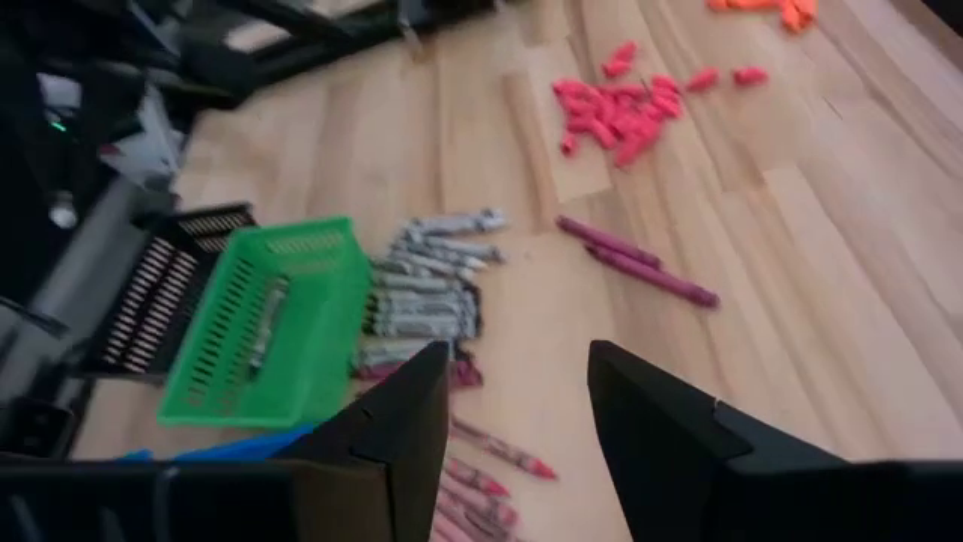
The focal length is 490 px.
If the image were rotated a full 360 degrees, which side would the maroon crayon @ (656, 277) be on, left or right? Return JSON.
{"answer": "right"}
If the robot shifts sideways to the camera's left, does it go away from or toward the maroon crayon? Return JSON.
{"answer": "away from"}
